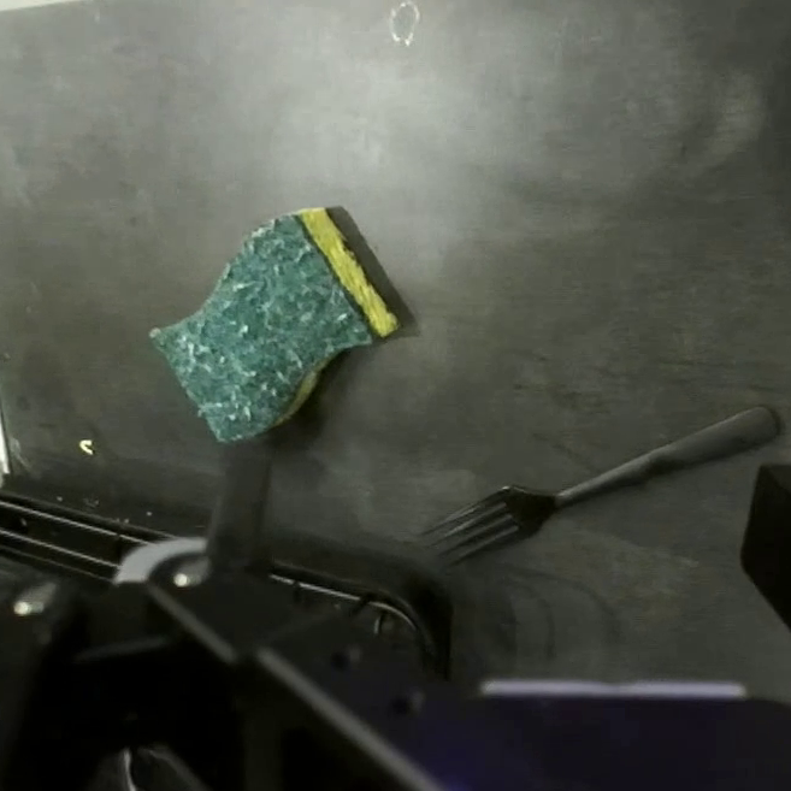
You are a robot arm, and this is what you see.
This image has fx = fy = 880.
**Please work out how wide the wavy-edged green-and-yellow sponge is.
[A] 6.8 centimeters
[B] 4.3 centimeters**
A

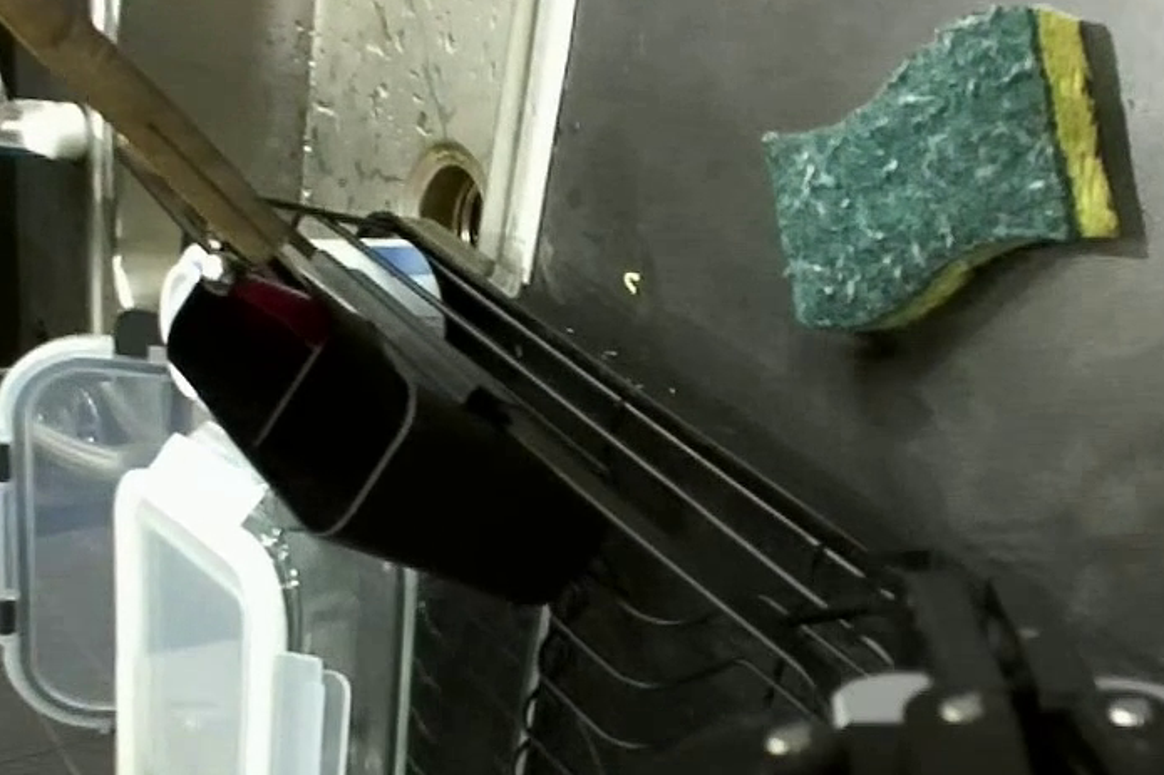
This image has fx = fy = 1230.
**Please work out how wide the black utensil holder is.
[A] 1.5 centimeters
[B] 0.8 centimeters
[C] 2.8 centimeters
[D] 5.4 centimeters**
D

